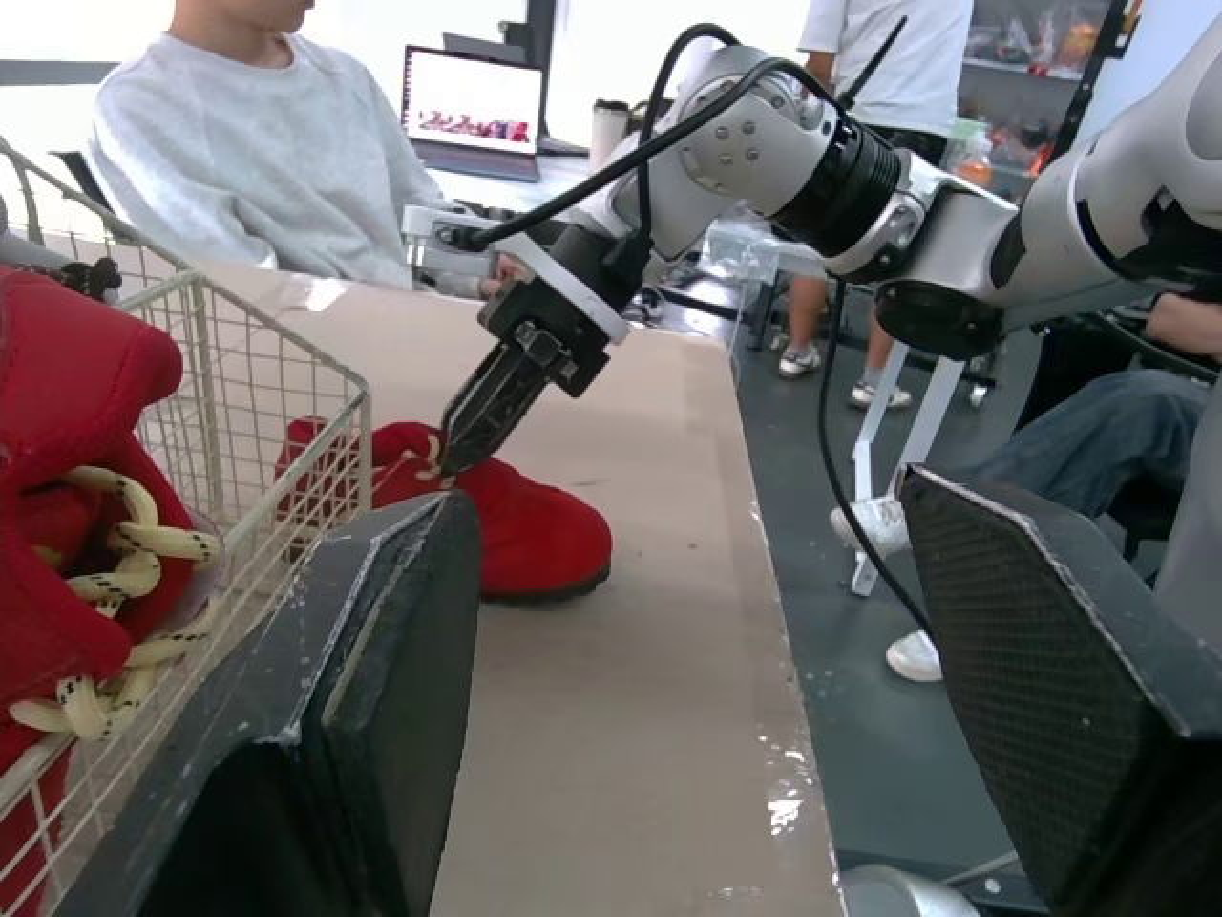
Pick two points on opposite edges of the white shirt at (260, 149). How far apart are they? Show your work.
True size ≈ 44.7 cm
Edge pixels: (93, 125), (426, 173)
Size in pixels = √((426 − 93)² + (173 − 125)²) = 336 px
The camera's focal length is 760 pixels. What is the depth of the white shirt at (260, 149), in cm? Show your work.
Depth = focal length × true size ÷ size in pixels = 760 × 44.7 ÷ 336 = 101.1 cm
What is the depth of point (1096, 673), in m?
0.062
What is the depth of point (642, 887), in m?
0.249
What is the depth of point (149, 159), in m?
0.854
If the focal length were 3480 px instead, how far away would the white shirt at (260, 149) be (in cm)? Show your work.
Depth = focal length × true size ÷ size in pixels = 3480 × 44.7 ÷ 336 = 463.0 cm
